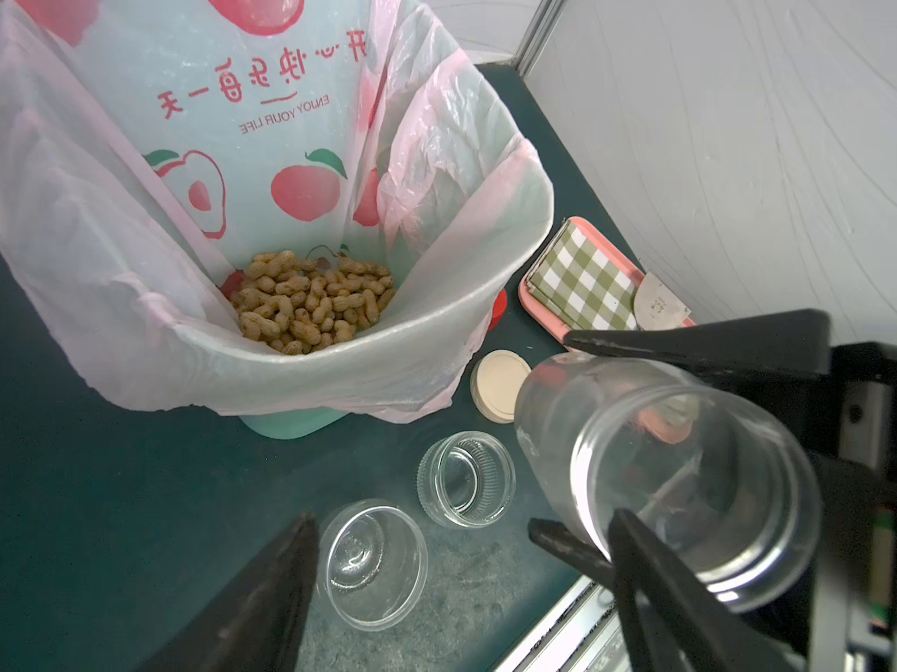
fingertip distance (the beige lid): 0.354 m
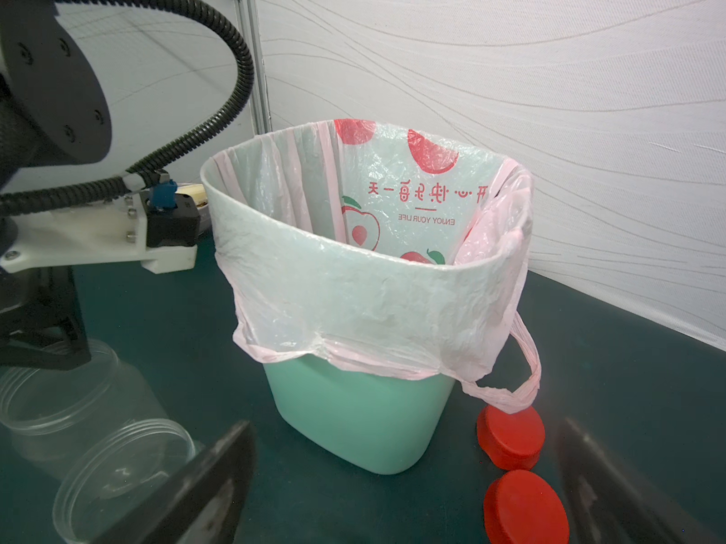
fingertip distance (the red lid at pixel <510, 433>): 0.288 m
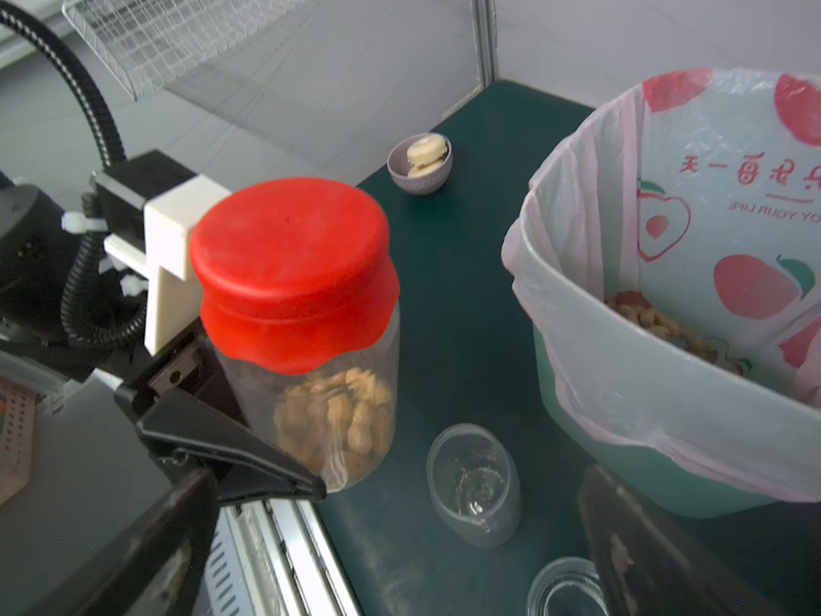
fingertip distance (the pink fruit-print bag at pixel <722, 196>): 0.336 m
